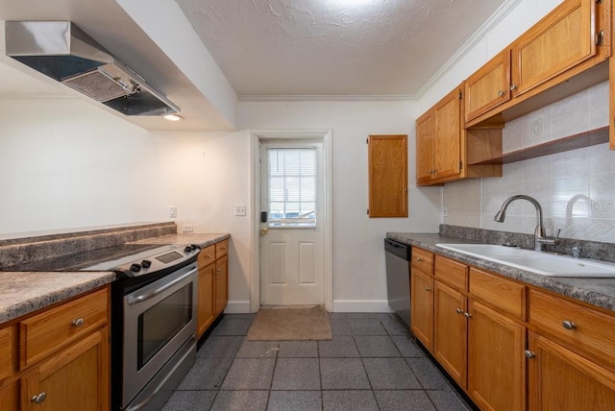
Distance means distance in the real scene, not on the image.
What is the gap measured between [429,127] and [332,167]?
1.03 m

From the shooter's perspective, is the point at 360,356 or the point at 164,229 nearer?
the point at 360,356

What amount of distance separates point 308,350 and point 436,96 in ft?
8.58

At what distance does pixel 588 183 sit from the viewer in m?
1.34

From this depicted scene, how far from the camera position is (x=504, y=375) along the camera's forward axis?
1.17 meters

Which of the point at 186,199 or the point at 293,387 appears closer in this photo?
the point at 293,387

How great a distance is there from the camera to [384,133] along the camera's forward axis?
9.21 ft

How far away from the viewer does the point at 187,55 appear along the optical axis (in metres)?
1.66

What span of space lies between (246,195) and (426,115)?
80.5 inches

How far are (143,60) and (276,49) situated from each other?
969 mm

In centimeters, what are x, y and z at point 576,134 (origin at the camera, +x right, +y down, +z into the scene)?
(131, -34, 121)

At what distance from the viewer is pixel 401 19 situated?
168cm

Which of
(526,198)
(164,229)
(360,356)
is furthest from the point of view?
(164,229)

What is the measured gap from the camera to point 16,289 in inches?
34.1

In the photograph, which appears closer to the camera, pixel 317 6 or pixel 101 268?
pixel 101 268

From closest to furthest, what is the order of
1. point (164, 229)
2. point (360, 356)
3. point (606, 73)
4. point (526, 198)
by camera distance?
1. point (606, 73)
2. point (526, 198)
3. point (360, 356)
4. point (164, 229)

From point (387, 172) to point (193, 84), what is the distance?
203 cm

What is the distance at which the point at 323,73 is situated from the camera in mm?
2334

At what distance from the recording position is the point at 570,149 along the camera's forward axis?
143 cm

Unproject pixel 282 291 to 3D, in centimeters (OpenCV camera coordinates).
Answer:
(-29, 102, 296)

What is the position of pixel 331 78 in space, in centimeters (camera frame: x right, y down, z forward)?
(23, -123, 242)

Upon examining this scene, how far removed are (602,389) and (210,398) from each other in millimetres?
1825

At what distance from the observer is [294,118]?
2.81 metres
